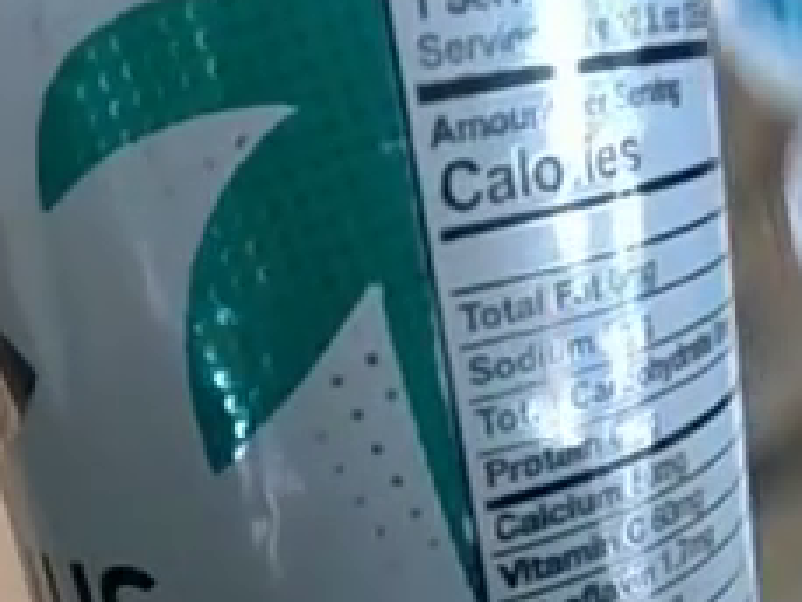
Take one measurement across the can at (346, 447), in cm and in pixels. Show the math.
Actual span ≈ 4.8 cm
Edge pixels: (1, 475), (744, 416)
Span in pixels = √((744 - 1)² + (475 - 416)²) = 745 px
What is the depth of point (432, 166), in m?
0.060
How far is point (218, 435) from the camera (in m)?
0.063
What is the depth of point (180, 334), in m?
0.062
